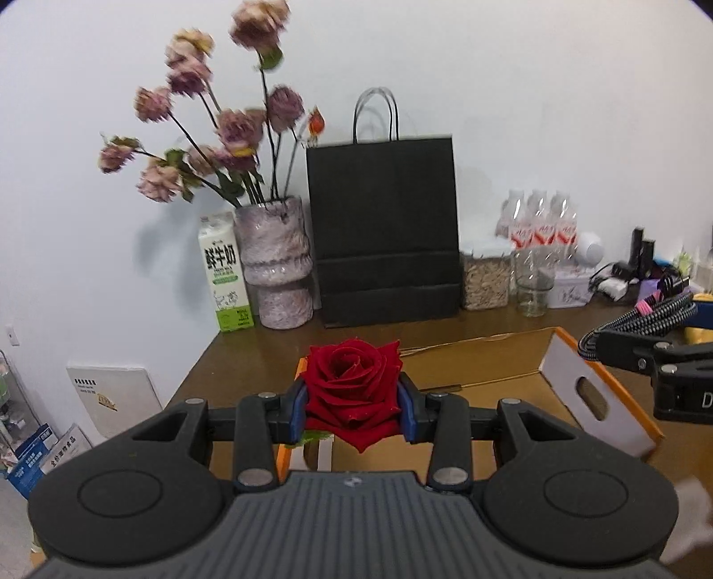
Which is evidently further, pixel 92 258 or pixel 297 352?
pixel 92 258

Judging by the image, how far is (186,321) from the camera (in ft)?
2.537

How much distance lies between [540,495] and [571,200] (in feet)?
2.598

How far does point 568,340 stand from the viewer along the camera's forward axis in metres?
0.352

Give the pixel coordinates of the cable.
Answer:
(646,316)

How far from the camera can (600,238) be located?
24.07 inches

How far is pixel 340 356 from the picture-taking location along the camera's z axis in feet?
0.473

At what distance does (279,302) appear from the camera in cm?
62.4

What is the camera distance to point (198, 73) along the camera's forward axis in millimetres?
346

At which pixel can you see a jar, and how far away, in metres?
(485, 276), 0.596 metres

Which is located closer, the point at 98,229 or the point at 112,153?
the point at 112,153

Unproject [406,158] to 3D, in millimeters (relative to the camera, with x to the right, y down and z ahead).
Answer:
(88, -237, 525)

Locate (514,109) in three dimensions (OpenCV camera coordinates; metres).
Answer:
(0.343, -0.403, 0.571)

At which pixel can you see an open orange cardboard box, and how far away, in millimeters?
(596, 391), 293 millimeters

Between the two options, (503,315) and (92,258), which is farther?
(92,258)

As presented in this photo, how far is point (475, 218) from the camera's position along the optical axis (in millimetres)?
666

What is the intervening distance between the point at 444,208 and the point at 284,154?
0.332 m

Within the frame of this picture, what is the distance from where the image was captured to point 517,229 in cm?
61.8

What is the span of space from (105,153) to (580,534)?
66.8cm

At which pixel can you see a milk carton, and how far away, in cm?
(224, 276), 61.9 cm

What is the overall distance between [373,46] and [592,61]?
0.550m

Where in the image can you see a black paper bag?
[383, 226]
